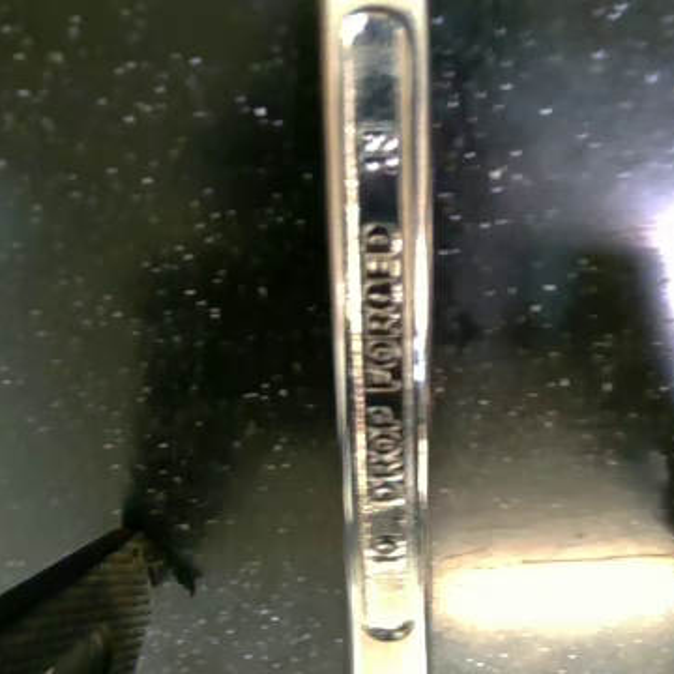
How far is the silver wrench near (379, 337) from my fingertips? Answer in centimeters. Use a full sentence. From the end effector fingertips to the silver wrench near (379, 337) it is 3.8 centimeters.
